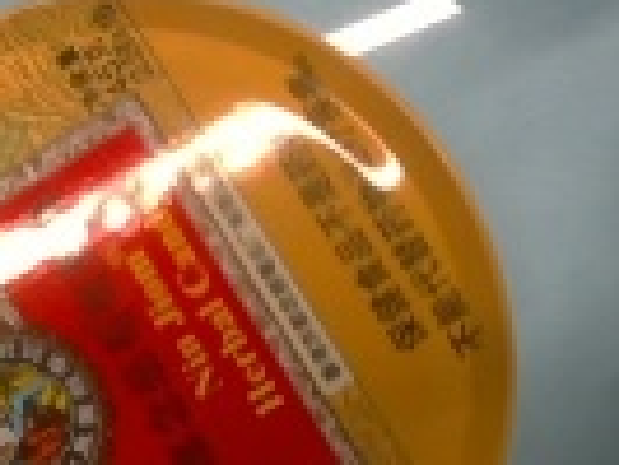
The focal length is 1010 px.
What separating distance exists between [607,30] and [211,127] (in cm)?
5.7

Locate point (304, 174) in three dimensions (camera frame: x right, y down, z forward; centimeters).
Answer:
(-0.1, -0.5, 9.4)

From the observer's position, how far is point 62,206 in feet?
0.299

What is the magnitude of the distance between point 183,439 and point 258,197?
23 millimetres

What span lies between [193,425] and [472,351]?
2.6cm

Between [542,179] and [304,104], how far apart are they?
0.126 ft

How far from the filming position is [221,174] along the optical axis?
9.3 cm

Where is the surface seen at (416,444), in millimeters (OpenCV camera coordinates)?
(10, 19, 93)

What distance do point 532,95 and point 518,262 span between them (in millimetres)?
20

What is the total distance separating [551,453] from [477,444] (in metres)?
0.027

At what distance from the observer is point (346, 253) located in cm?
9.4

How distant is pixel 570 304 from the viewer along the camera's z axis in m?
0.120

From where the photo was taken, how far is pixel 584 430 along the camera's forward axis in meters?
0.118

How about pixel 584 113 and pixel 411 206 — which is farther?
pixel 584 113

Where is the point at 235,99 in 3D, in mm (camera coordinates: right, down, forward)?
(-7, -12, 94)

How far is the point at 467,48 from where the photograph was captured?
123 mm

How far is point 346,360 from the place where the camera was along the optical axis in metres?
0.093

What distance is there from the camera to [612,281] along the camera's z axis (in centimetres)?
12.1

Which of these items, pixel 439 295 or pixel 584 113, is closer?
pixel 439 295

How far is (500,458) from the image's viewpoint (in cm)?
9.4
